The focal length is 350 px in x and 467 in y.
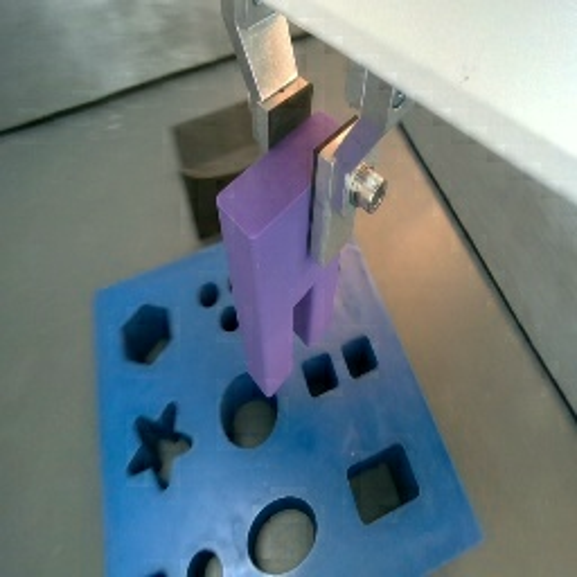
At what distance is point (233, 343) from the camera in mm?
276

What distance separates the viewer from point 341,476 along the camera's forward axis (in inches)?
9.26

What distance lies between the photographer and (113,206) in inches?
15.99

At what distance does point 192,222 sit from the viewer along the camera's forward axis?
39.2 centimetres

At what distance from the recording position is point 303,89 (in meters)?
0.14

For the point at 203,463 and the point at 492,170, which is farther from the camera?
the point at 492,170

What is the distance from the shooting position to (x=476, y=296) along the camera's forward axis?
343 mm

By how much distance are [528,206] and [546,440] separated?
0.16 m

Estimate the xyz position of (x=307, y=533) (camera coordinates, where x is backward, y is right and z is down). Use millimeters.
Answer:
(-262, 19, 136)

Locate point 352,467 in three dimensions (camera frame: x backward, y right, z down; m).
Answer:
(-0.245, 0.049, 0.092)

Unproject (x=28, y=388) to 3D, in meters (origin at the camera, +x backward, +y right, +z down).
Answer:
(-0.320, -0.232, 0.067)

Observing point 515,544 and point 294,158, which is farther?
point 515,544

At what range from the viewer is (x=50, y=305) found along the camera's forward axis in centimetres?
35.5

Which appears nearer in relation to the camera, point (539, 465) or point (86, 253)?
point (539, 465)

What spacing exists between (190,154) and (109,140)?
0.12m

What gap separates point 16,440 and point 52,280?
0.408 feet

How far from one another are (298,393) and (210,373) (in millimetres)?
67

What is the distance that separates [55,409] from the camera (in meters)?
0.31

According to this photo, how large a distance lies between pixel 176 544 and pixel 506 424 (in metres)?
0.27

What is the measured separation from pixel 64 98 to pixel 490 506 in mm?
585

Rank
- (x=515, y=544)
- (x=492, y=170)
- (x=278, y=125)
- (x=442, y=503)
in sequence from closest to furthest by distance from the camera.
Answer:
(x=278, y=125) < (x=442, y=503) < (x=515, y=544) < (x=492, y=170)

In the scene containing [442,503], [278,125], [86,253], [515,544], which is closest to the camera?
[278,125]

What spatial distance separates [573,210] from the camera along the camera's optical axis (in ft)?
1.00
